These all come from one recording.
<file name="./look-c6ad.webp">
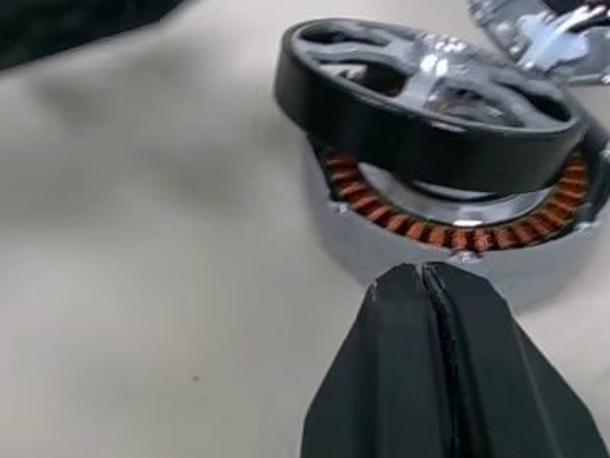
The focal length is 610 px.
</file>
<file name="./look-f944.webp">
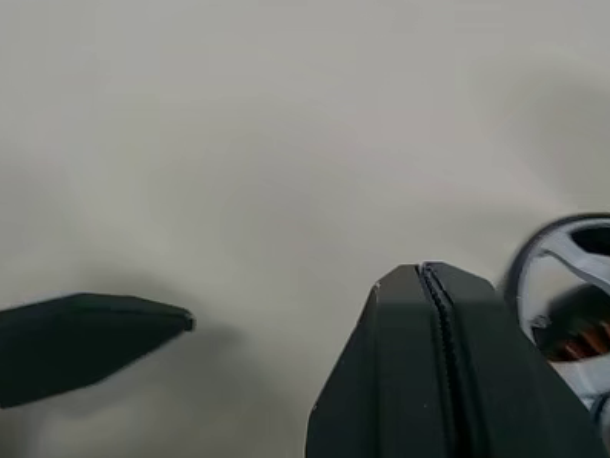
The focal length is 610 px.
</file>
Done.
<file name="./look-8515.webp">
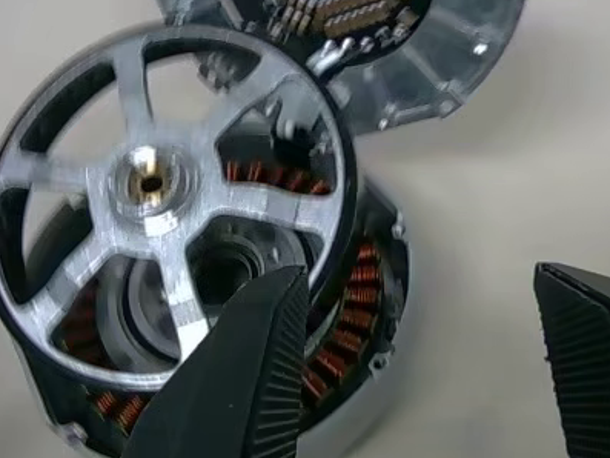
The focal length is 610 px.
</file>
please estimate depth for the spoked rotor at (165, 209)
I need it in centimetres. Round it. 12
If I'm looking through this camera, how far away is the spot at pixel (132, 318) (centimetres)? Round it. 14
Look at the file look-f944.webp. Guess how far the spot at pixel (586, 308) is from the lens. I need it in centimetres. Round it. 14
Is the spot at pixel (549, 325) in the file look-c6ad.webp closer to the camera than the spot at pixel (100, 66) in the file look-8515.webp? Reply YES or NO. NO
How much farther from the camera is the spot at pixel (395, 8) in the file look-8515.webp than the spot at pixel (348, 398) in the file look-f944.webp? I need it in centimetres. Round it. 7
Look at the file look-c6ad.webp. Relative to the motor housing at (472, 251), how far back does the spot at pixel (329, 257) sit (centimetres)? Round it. 3
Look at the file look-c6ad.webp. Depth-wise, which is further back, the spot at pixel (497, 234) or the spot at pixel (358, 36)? spot at pixel (358, 36)
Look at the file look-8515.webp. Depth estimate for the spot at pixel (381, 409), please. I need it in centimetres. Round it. 14
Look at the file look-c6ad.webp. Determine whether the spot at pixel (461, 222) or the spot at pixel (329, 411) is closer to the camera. spot at pixel (329, 411)
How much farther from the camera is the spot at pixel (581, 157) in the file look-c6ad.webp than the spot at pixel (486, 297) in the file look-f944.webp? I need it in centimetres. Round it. 9
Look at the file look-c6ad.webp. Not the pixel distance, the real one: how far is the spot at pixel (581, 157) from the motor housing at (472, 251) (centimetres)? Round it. 5
